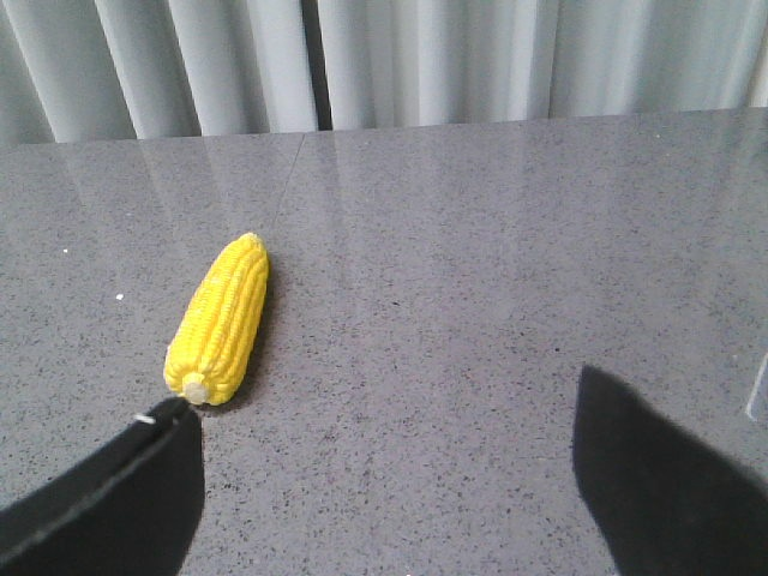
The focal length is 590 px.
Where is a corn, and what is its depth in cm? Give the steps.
Pixel: (209, 351)
Opposite edges: (190, 302), (255, 334)
Apparent size = sqrt((255 - 190)**2 + (334 - 302)**2) = 72 px
Physical size ~ 4.9 cm
Distance = focal length * physical size / apparent size = 590 * 4.9 / 72 = 40.2 cm
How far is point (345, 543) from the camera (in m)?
0.31
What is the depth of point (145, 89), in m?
0.75
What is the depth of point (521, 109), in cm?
74.8
